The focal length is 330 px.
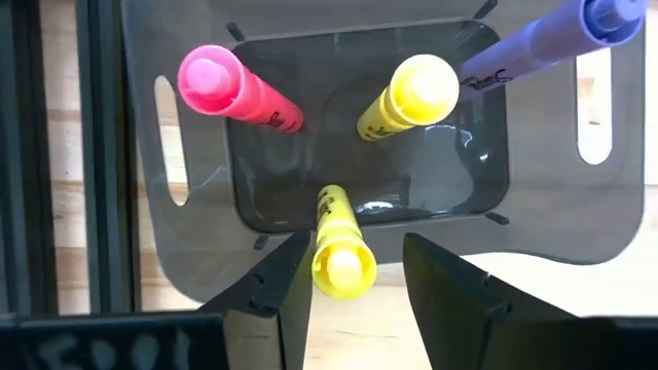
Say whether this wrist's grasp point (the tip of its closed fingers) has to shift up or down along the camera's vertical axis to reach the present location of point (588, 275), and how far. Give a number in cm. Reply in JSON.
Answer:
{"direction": "down", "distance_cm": 4.0}

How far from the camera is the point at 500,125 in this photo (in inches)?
8.25

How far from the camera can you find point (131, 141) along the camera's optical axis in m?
0.198

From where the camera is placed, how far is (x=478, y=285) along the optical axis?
0.231 feet

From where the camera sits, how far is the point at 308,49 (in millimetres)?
203

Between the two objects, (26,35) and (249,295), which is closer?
(249,295)

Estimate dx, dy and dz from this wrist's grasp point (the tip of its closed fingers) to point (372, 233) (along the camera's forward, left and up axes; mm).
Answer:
(105, -16, -10)

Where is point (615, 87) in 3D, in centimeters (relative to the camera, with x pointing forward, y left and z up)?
(13.8, -11.8, 4.2)

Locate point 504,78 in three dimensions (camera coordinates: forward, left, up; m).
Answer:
(0.134, -0.070, 0.044)

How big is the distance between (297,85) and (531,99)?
14.7 cm

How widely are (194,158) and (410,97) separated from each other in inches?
6.38

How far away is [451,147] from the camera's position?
8.30 inches

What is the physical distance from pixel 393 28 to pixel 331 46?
0.039 m

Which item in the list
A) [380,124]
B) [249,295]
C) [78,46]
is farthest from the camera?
[78,46]

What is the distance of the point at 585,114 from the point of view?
0.210 metres

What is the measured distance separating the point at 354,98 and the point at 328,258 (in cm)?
13.4

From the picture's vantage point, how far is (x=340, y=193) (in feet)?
0.620

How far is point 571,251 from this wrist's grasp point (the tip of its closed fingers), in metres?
0.100

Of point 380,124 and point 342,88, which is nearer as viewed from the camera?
point 380,124

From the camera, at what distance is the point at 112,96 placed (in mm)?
186

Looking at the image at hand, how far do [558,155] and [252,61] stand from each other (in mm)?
203

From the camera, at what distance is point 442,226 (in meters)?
0.215

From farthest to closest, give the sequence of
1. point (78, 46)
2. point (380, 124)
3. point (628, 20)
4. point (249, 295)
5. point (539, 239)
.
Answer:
point (78, 46), point (539, 239), point (380, 124), point (628, 20), point (249, 295)

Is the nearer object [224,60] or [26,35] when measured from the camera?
[224,60]

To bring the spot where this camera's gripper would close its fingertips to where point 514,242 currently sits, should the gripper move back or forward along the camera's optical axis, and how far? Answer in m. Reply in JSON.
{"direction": "forward", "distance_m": 0.058}

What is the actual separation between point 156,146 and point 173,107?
0.081 metres

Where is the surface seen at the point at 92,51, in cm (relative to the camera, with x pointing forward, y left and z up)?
(18.3, 13.4, 7.6)
